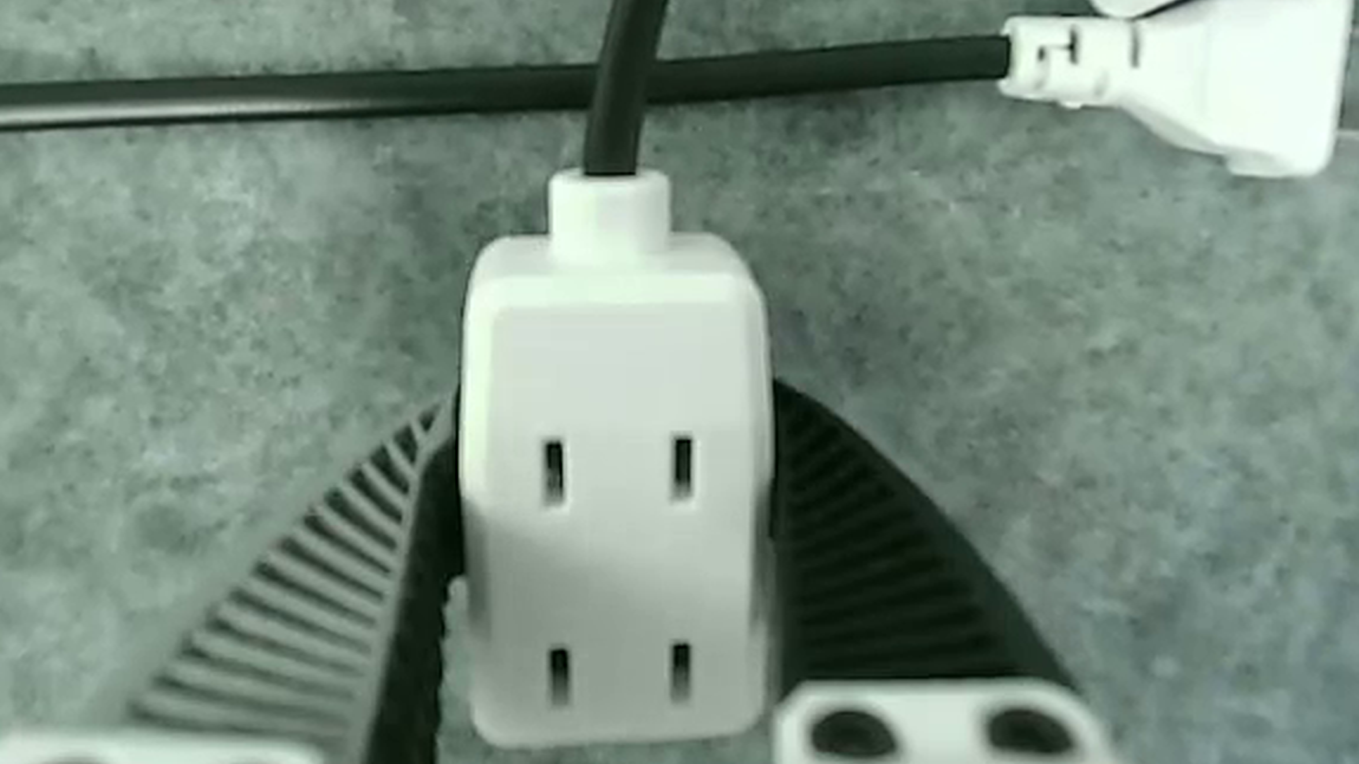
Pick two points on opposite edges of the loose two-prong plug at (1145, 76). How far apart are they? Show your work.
Real size ~ 3.9 cm
Endpoints: (1005, 76), (1343, 76)
Size in pixels = 1343 - 1005 = 338 px
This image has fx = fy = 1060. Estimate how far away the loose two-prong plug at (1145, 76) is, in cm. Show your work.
Distance = focal length * real size / size in pixels = 1060 * 3.9 / 338 = 12.2 cm
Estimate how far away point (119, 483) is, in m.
0.127
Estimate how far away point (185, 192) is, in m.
0.125
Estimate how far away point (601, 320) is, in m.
0.100
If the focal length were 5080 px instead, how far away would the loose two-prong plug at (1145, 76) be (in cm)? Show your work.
Distance = focal length * real size / size in pixels = 5080 * 3.9 / 338 = 58.6 cm
